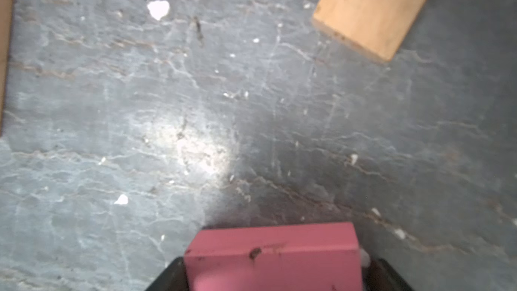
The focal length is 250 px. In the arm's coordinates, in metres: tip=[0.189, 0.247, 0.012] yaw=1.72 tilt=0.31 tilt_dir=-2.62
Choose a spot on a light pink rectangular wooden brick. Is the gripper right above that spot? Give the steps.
Light pink rectangular wooden brick: at (275, 286)
Going straight down, the gripper lands at: (285, 270)
Error right in the image ≈ -0.002 m
Error up in the image ≈ 0.004 m
Image right, in the arm's axes = (cos(yaw), sin(yaw)) = (cos(1.72), sin(1.72)) = (-0.149, 0.989)
Image up, in the arm's axes = (-sin(yaw), cos(yaw)) = (-0.989, -0.149)
Move = error right × image right + error up × image up = -0.002 × (-0.149, 0.989) + 0.004 × (-0.989, -0.149) = (-0.004, -0.003) m
New position = tip + move = (0.189, 0.247) + (-0.004, -0.003) = (0.185, 0.244) m
Length of the move = √((-0.004)² + (-0.003)²) = 0.005 m
Lined up (within 0.02 m)? 0.005 < 0.02, so yes
